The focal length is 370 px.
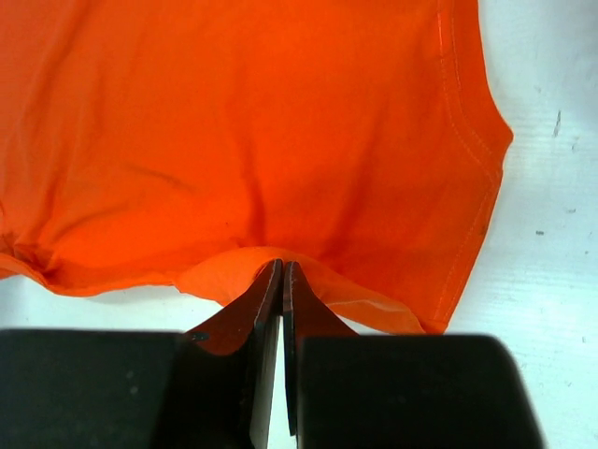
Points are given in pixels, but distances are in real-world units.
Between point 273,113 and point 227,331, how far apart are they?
0.252m

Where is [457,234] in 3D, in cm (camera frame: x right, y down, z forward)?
(11.0, 0.3, 25.5)

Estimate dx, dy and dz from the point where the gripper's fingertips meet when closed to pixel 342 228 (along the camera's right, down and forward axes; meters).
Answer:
(0.040, -0.018, 0.141)

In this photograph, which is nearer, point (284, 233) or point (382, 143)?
point (382, 143)

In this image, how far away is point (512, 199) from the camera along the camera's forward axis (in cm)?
23.9

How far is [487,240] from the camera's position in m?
0.249

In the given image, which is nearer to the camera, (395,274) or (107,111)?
(395,274)

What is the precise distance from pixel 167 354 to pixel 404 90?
264 mm

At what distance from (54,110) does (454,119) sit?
42.2 cm

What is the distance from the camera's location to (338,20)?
0.886 feet

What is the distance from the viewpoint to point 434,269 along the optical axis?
10.39 inches

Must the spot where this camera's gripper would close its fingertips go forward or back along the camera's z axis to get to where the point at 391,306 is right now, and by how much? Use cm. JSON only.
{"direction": "forward", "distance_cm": 10.1}

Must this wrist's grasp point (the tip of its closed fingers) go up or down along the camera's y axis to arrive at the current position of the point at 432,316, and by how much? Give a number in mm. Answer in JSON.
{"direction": "down", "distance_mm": 47}

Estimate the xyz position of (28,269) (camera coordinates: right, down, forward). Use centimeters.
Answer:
(-33.5, 4.9, 44.8)

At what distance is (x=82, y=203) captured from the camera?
1.338 feet

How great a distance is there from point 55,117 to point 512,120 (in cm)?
45.5

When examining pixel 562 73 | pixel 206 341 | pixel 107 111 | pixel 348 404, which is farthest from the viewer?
pixel 107 111

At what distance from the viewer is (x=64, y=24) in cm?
38.5

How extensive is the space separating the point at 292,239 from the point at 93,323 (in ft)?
0.960

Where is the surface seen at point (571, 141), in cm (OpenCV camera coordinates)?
(16.7, -5.4, 22.3)

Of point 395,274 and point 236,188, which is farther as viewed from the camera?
point 236,188

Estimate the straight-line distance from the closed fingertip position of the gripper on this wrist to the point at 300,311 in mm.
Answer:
58

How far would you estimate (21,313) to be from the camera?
0.499 meters

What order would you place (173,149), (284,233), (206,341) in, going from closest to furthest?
(206,341), (284,233), (173,149)

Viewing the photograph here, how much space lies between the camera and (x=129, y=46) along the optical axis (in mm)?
354

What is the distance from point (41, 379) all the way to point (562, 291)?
281mm

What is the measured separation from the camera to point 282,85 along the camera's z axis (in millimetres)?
295
